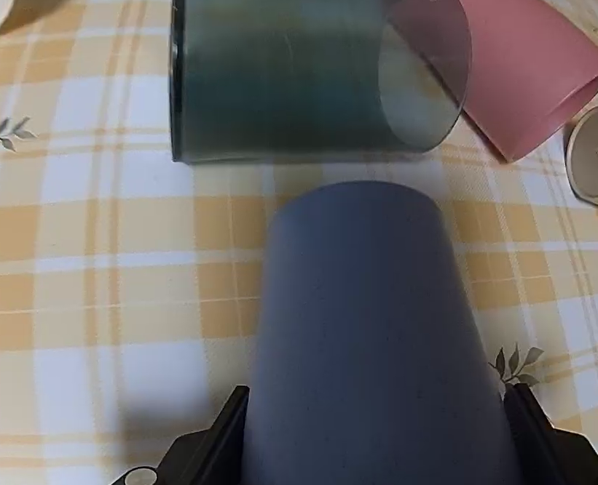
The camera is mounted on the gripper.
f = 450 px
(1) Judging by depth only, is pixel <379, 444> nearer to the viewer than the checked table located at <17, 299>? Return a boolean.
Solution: True
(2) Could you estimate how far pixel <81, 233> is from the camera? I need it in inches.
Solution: Roughly 5.4 inches.
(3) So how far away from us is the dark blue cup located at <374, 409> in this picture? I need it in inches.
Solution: Roughly 3.1 inches.
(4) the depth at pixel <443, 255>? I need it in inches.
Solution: Roughly 4.2 inches.
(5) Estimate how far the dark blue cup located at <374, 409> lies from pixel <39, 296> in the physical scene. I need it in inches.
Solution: Roughly 4.3 inches.
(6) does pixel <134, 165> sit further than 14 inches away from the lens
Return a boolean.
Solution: False
